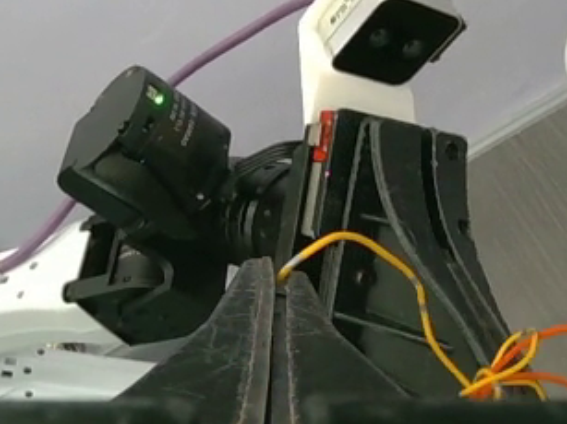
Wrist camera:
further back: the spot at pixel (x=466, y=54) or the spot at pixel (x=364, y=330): The spot at pixel (x=466, y=54).
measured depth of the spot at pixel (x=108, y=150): 12.1 inches.
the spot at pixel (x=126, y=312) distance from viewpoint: 15.3 inches.
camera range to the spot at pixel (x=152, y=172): 12.4 inches.
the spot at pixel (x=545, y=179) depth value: 28.5 inches.
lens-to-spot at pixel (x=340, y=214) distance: 10.8 inches.
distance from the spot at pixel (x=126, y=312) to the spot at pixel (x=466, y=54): 21.1 inches.
